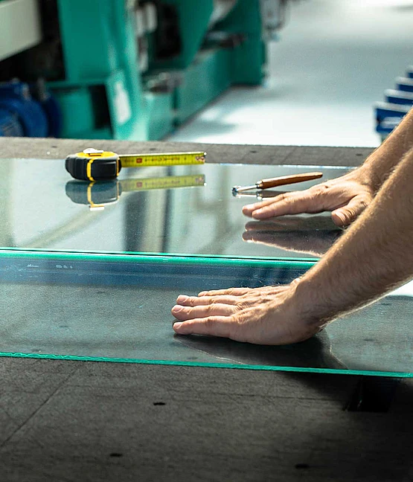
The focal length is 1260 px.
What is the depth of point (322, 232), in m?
1.515
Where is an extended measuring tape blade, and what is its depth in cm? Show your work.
Position in the image: (162, 159)
Opposite edges: (120, 161), (205, 158)
Span in the image = sqrt((205 - 120)^2 + (161 - 158)^2) = 85 px
Physical span: about 11.8 cm
Depth = focal length * physical span / span in the image = 1260 * 11.8 / 85 = 174.9 cm
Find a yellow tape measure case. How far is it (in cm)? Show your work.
Position in the image: (94, 166)
Opposite edges: (65, 165), (120, 166)
Span in the image = sqrt((120 - 65)^2 + (166 - 165)^2) = 55 px
Physical span: about 7.4 cm
Depth = focal length * physical span / span in the image = 1260 * 7.4 / 55 = 169.5 cm
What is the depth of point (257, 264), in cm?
143.4
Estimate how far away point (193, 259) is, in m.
1.449
